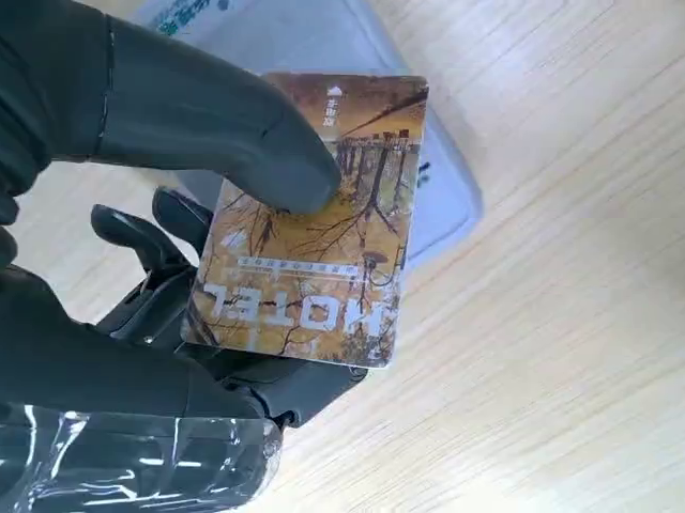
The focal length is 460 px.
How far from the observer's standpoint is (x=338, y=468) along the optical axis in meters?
0.275

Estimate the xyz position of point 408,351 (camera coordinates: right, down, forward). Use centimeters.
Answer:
(3.4, 4.9, 23.9)

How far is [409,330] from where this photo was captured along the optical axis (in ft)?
0.764

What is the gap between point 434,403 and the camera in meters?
0.259

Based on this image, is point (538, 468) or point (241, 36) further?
point (538, 468)

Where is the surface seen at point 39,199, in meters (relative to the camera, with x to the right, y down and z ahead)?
(-0.123, -0.023, 0.184)

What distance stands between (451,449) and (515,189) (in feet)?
0.533

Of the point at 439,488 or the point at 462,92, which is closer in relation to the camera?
the point at 462,92

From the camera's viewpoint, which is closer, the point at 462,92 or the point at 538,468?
the point at 462,92

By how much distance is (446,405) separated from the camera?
0.853ft

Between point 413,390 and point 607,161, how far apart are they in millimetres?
146

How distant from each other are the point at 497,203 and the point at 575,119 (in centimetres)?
4.5

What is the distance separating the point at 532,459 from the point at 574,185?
17.8cm

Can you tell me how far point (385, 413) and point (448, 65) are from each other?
180 mm

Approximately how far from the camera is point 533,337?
24.5 cm

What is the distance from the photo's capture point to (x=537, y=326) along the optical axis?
241 millimetres

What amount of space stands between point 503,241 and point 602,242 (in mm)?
49

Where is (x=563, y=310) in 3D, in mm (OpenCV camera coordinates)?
(113, 28, 239)

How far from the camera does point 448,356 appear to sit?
24.5cm

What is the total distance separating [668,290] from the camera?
0.783 feet

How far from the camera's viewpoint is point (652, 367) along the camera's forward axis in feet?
0.863
